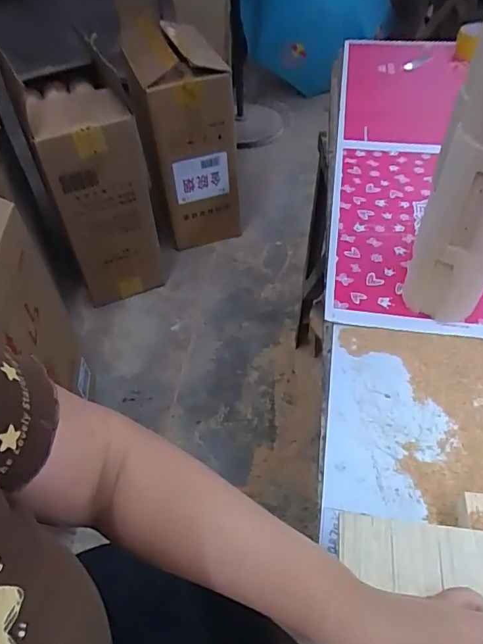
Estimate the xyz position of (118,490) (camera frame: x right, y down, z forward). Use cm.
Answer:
(-7.9, 10.8, 30.0)

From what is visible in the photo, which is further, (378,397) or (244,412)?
(244,412)

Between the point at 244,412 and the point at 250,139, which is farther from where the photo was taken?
the point at 250,139

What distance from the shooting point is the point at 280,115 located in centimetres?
250.0

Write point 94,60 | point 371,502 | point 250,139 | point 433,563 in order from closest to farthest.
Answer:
point 433,563 → point 371,502 → point 94,60 → point 250,139

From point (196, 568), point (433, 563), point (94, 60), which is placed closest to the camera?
point (196, 568)

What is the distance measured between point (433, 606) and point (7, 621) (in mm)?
247

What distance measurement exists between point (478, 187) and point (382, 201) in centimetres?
27.5

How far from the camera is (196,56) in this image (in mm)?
1461

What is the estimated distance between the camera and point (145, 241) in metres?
1.494

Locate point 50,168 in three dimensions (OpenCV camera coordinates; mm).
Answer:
(-492, -395, 1211)

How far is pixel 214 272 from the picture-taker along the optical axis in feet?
5.355

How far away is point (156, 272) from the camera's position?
155.4cm

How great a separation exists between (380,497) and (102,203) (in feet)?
3.790

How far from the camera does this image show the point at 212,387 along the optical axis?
132.7 centimetres

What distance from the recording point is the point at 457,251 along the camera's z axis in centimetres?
46.4

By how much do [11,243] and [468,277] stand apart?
0.856 metres

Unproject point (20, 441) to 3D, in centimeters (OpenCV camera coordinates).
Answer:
(-11.9, 6.4, 25.0)

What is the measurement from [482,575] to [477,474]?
9.8cm

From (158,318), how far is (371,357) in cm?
108.7

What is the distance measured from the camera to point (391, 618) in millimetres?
279

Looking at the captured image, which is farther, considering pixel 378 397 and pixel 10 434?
pixel 378 397

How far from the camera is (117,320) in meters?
1.526
